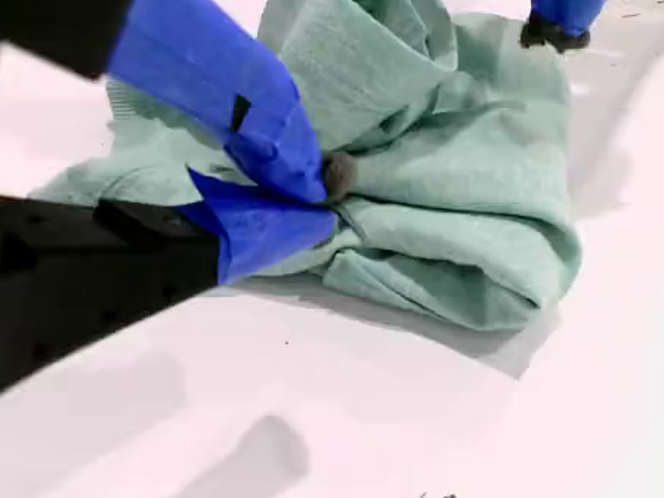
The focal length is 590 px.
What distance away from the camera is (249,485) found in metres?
0.11

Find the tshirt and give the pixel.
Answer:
(471,178)

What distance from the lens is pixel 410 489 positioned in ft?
0.34

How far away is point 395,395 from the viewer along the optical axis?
116 millimetres

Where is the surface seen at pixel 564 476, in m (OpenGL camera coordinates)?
(0.041, -0.040, -0.101)

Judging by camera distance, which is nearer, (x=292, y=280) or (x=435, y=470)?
(x=435, y=470)

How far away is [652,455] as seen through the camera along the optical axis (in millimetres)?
101

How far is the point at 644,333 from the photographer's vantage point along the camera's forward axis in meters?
0.12

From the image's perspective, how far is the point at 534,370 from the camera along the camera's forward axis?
0.12 meters

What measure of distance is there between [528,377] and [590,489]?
2.4 centimetres

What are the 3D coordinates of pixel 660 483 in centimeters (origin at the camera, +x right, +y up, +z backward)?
(5.7, -4.1, -9.7)

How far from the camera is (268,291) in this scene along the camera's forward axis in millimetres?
141

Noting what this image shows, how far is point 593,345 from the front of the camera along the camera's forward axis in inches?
4.68

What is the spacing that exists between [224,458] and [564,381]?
6.8cm
